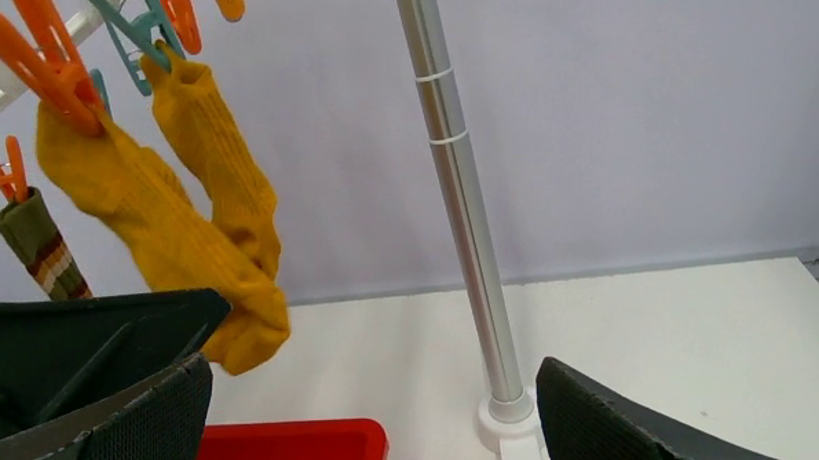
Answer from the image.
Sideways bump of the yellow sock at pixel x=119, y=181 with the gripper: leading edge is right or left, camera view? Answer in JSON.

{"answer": "left"}

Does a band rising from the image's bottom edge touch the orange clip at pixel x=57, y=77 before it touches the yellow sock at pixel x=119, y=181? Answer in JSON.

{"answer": "no"}

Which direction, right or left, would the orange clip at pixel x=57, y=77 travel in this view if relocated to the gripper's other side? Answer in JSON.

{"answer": "right"}

